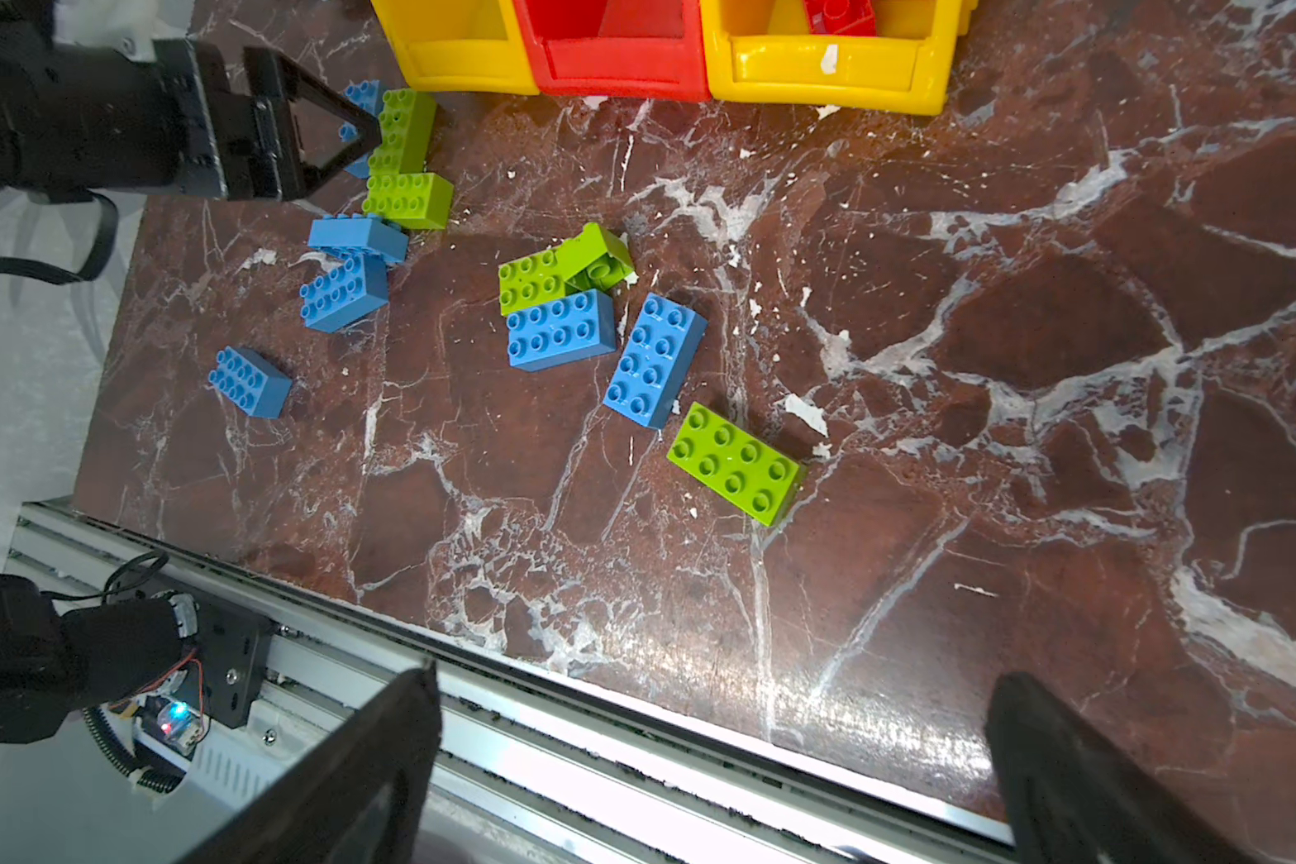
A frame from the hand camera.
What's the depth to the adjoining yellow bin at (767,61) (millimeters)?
Approximately 281 mm.
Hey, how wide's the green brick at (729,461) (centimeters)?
That'd be about 3.1 cm.
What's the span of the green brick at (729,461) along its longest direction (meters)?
Approximately 0.066 m.
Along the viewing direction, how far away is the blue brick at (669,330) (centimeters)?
It's 30.3 cm away.
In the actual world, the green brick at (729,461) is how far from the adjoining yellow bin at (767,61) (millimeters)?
Approximately 189 mm.
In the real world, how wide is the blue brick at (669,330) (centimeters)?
I'd say 3.6 cm.
